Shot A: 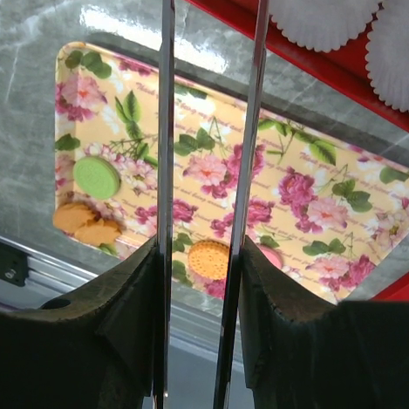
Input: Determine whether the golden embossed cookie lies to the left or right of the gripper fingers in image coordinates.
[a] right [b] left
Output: [b] left
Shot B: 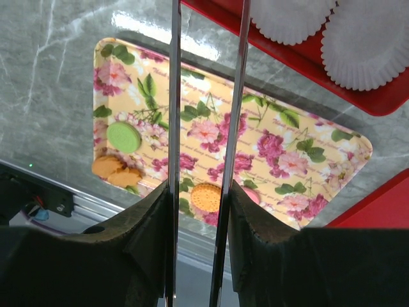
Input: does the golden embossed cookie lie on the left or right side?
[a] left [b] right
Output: [a] left
